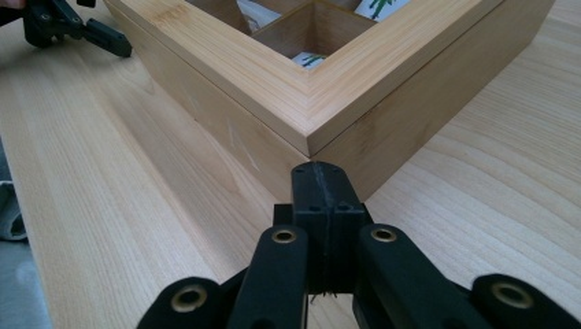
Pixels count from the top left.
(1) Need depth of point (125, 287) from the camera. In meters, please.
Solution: About 0.16 meters
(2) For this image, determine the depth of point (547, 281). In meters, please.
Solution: About 0.14 meters
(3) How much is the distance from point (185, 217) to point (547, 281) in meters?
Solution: About 0.19 meters
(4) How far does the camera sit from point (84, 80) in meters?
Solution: About 0.30 meters
